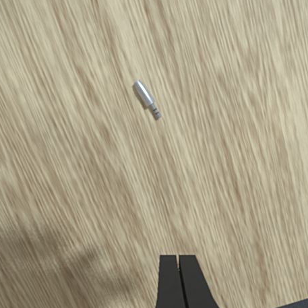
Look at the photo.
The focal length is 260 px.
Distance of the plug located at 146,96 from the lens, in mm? roughly 215 millimetres
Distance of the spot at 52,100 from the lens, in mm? roughly 222 millimetres
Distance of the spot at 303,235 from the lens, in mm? roughly 265 millimetres
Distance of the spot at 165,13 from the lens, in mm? roughly 206 millimetres
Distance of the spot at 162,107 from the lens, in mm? roughly 226 millimetres
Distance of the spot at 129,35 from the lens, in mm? roughly 210 millimetres
